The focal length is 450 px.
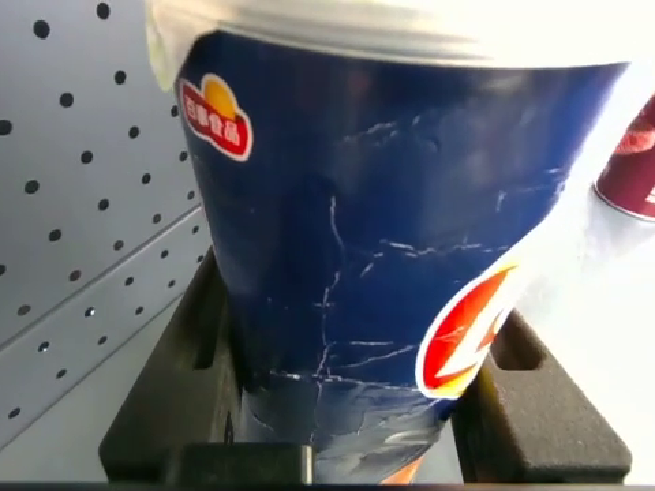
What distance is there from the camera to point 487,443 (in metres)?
0.074

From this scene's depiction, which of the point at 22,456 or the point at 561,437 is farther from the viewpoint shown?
the point at 22,456

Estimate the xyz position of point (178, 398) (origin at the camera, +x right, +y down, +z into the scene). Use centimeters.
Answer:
(-2.4, 2.5, 7.0)

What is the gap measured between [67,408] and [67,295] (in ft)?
0.192

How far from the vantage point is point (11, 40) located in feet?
0.544

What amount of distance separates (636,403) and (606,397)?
14 millimetres

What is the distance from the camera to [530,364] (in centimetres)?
8.3

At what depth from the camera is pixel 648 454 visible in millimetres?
217

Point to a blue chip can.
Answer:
[397,246]

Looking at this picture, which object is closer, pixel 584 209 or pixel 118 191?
pixel 118 191

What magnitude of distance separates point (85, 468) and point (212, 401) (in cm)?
18.0

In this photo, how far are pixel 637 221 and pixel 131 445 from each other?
0.395 m

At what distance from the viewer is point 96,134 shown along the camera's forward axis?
0.208m

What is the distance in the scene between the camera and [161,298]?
0.268 metres

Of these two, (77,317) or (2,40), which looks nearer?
(2,40)

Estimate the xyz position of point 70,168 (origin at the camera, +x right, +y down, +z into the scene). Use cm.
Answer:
(-12.3, -3.7, 20.4)

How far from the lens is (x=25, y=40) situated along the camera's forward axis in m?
0.170

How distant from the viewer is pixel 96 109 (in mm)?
204
